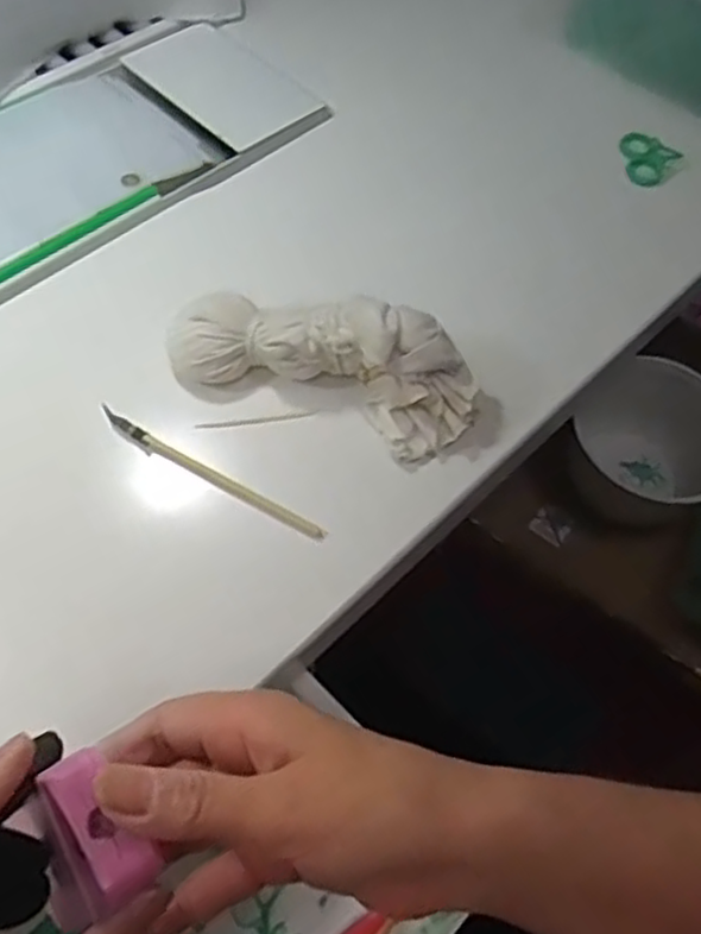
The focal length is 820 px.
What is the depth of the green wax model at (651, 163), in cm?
54.6
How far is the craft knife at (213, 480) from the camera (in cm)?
40.1
